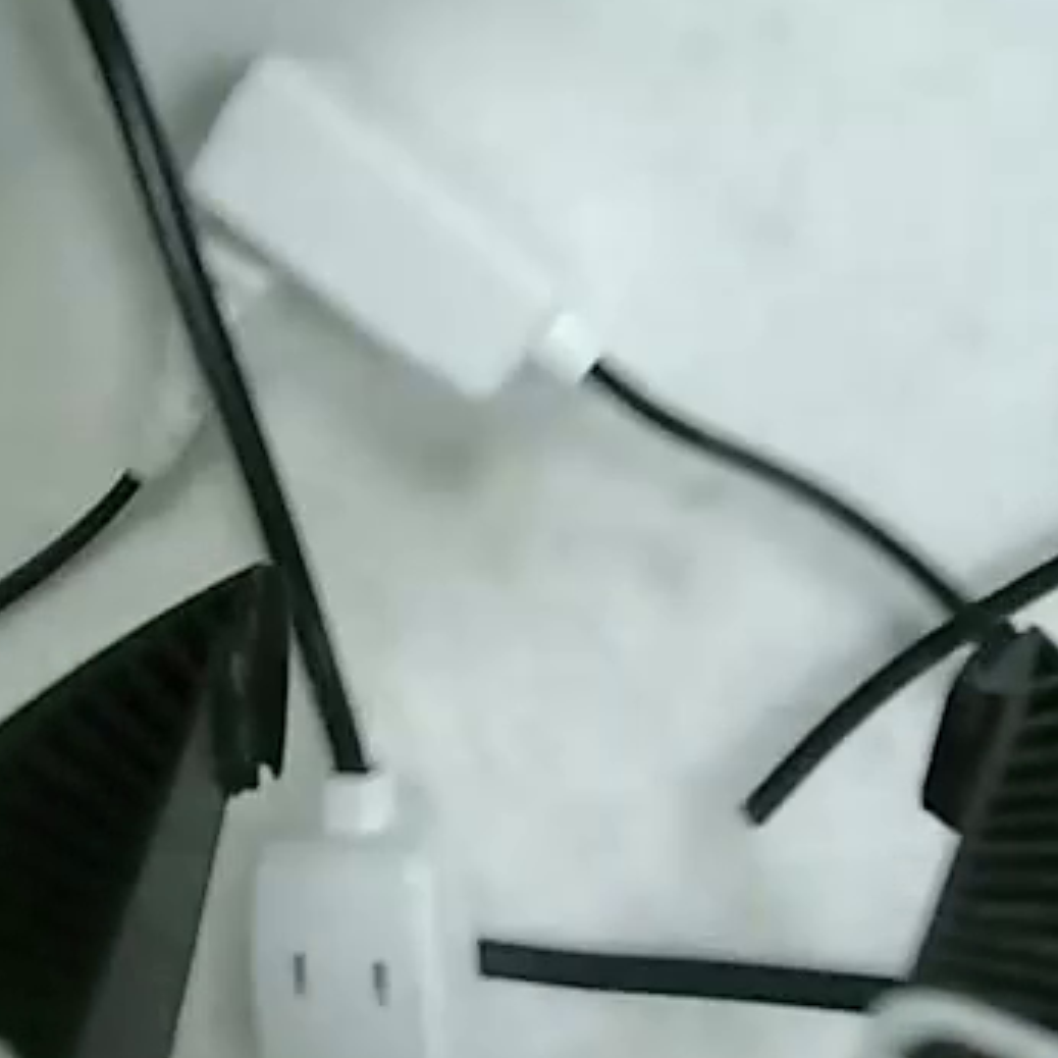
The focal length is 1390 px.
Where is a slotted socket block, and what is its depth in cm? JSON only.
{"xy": [350, 998], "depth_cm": 21.3}
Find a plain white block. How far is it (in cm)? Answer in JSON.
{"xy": [371, 261], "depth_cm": 19.5}
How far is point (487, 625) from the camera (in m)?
0.21
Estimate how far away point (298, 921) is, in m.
0.21
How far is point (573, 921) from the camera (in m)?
0.21
